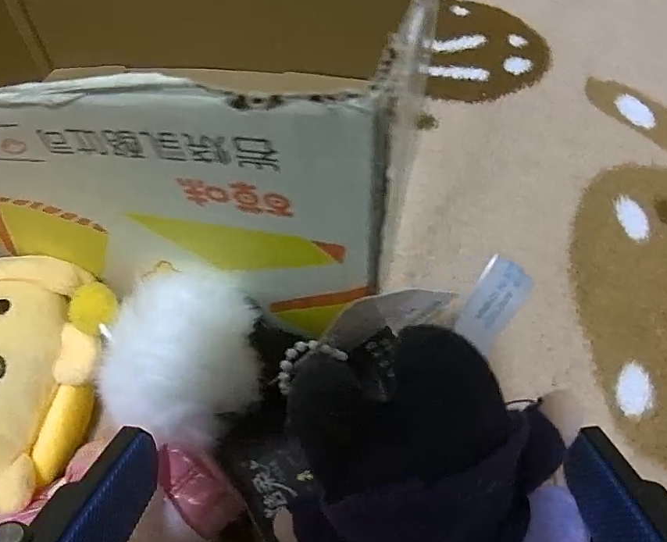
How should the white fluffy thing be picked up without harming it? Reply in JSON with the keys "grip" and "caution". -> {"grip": "close gently around the fluffy body", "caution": "avoid pinching or pulling out the soft fluff"}
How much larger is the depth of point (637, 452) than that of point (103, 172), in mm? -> about 35 mm
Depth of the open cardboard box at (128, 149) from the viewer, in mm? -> about 88 mm
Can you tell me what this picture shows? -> A gripper reaches over several soft plush toys beside an open cardboard box, with a tan and brown patterned fabric to the right.
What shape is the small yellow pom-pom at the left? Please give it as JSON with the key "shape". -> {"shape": "round"}
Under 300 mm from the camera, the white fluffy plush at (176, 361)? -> yes
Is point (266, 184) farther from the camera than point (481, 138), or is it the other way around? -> point (481, 138)
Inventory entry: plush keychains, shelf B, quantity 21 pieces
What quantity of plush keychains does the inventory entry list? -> The entry lists 21 pieces.
